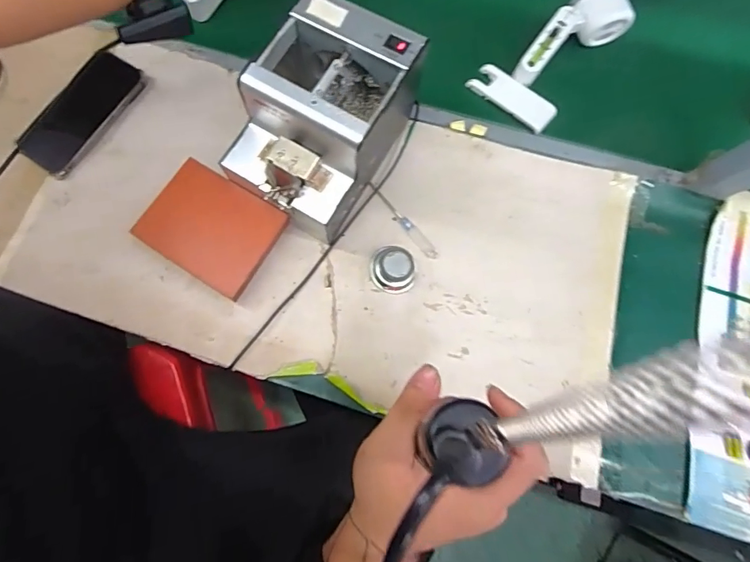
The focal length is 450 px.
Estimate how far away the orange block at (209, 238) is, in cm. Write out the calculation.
Edges: (159, 192), (263, 262)
True size ≈ 12.9 cm
Apparent size = √((263 − 159)² + (262 − 192)²) = 125 px
Depth = focal length × true size ÷ apparent size = 450 × 12.9 ÷ 125 = 46.4 cm
